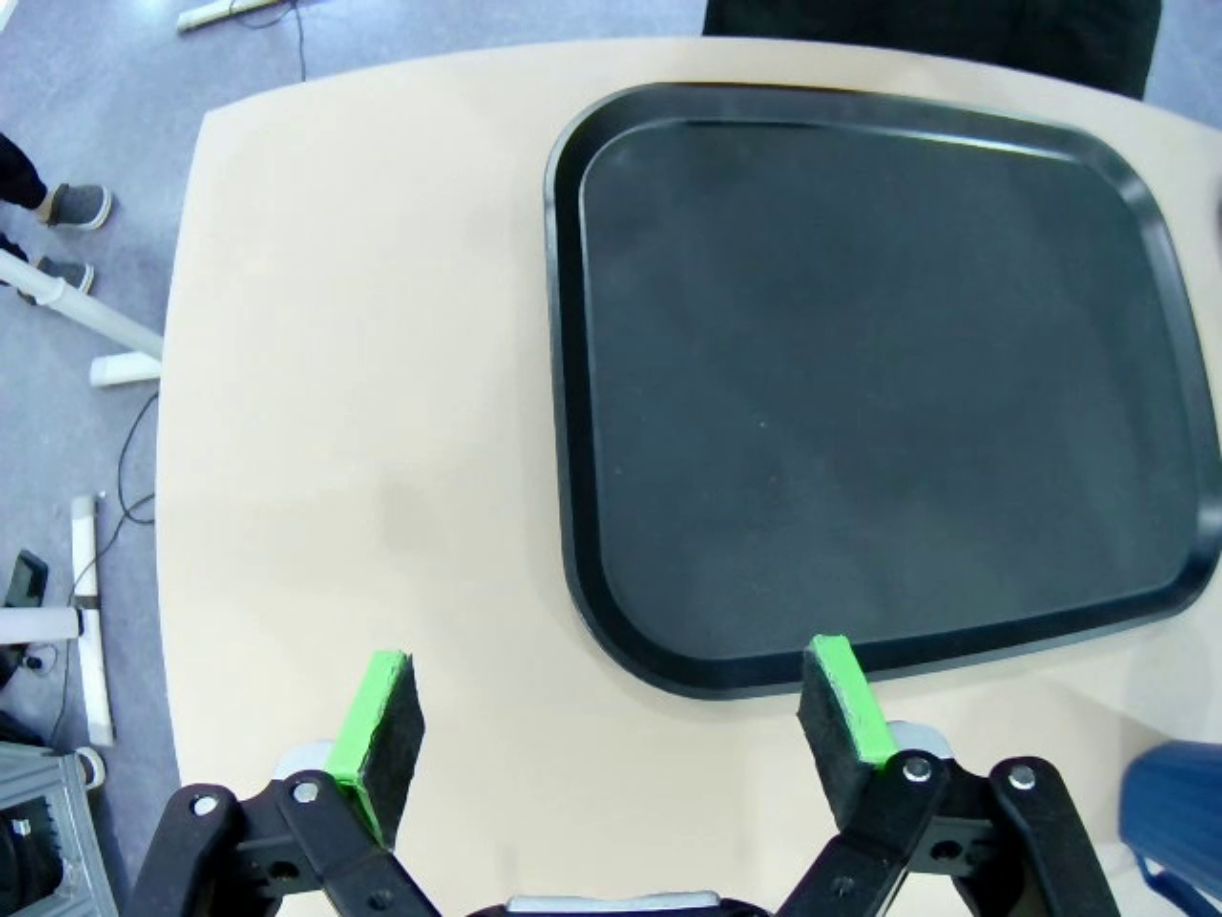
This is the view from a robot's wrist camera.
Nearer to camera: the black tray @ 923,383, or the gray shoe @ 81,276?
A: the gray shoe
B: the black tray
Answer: B
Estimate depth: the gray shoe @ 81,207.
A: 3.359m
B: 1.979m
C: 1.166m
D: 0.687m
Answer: C
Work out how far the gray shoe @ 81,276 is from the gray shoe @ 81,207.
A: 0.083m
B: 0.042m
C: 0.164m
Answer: C
